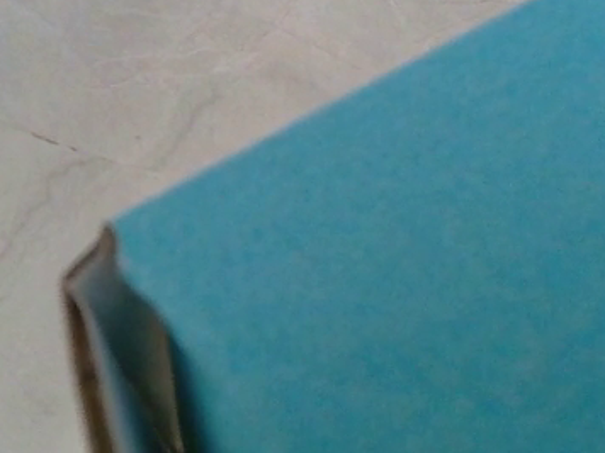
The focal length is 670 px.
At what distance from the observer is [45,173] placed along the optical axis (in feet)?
0.798

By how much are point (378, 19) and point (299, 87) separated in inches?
1.88

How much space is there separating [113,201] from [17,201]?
1.37 inches

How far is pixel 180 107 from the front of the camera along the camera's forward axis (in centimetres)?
26.1

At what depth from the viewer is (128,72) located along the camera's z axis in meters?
0.257

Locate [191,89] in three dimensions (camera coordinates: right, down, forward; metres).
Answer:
(-0.045, -0.055, 0.263)

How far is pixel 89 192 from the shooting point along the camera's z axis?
0.247 metres

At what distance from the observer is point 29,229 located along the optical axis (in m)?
0.239

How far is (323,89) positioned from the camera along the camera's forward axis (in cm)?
28.0

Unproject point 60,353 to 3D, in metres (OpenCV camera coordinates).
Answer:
(-0.089, 0.047, 0.238)

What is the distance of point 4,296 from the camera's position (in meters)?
0.234

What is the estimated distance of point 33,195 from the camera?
0.791 ft

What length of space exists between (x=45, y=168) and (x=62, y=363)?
7.3 centimetres

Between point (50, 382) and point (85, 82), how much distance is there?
114 millimetres

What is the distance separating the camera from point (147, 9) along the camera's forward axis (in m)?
0.262

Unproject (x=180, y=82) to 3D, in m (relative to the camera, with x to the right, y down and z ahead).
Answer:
(-0.048, -0.057, 0.262)
